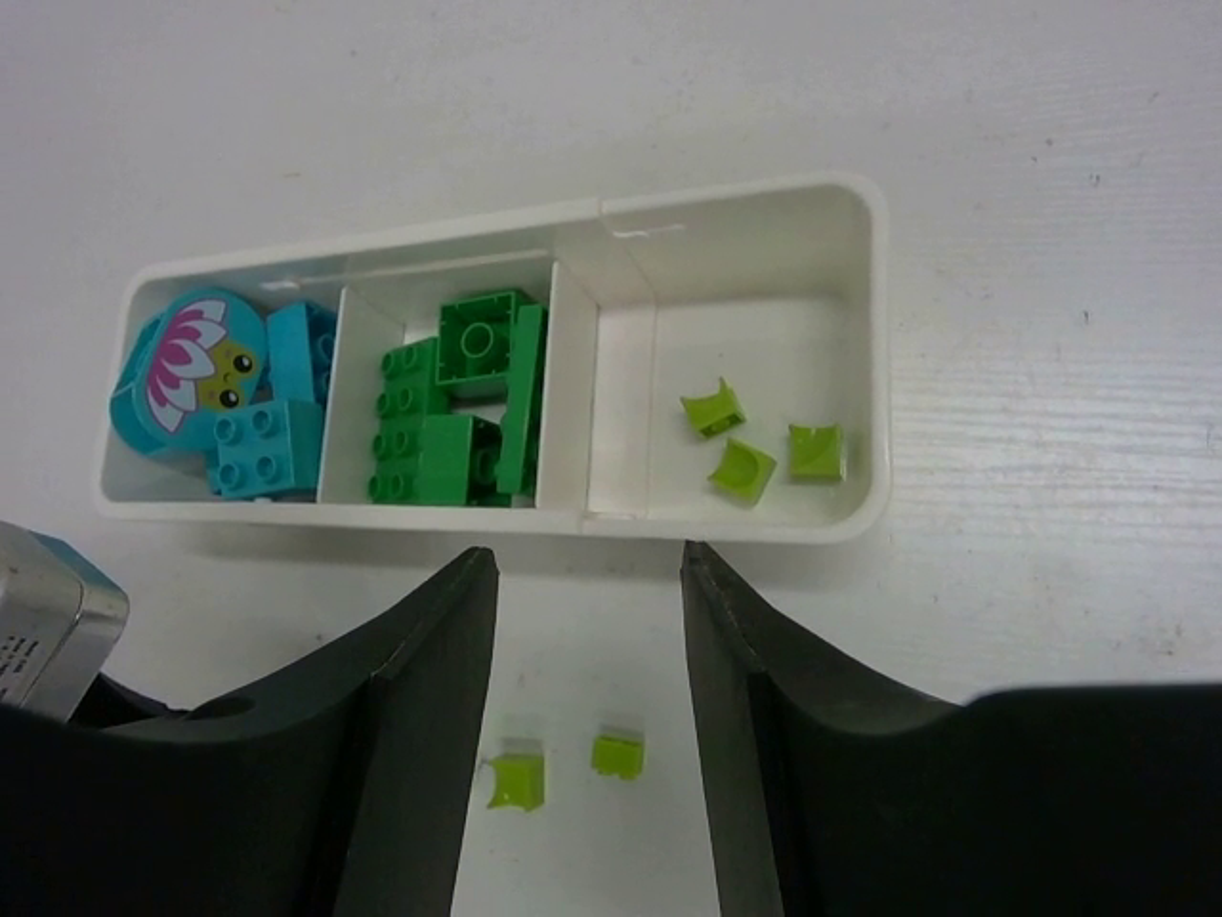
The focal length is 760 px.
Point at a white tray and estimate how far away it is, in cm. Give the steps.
Location: (753, 285)
Opposite edges: (491, 214), (491, 530)
Size in pixels = 530 - 214 = 316 px
Physical size ≈ 9.7 cm
Depth = focal length × physical size / size in pixels = 760 × 9.7 / 316 = 23.3 cm
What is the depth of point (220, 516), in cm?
25.1
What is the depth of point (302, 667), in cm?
8.8
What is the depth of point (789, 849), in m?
0.065
